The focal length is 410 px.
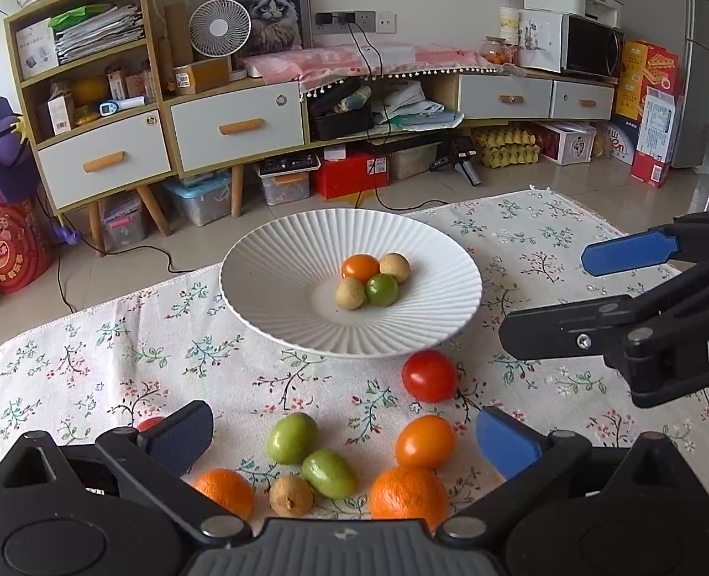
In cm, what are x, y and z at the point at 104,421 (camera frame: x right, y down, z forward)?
(-19.0, 9.8, 25.8)

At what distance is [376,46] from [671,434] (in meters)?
1.245

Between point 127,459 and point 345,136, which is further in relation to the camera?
point 345,136

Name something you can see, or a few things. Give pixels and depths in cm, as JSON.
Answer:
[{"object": "orange tomato", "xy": [423, 439], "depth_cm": 21.9}, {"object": "tan fruit", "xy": [290, 496], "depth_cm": 19.9}, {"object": "white ribbed plate", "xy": [269, 271], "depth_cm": 34.5}, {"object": "red tomato", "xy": [429, 375], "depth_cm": 25.7}, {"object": "floral cloth", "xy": [81, 342], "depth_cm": 32.8}]

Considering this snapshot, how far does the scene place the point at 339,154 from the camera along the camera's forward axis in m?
1.223

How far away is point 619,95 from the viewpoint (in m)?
1.532

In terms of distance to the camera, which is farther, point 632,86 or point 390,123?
point 632,86

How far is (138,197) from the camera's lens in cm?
106.7

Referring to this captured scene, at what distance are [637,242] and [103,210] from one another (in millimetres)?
1248

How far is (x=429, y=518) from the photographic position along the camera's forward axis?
0.582 ft

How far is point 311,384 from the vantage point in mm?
281

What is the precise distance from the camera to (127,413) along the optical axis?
259 mm

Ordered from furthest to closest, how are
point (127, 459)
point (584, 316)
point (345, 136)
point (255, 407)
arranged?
point (345, 136)
point (255, 407)
point (584, 316)
point (127, 459)

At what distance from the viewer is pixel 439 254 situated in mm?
366

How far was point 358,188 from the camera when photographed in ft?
4.247

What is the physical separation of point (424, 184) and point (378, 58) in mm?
449

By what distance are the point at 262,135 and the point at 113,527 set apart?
45.26 inches

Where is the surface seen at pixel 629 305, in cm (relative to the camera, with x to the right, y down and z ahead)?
(7.9, 0.4, 10.0)
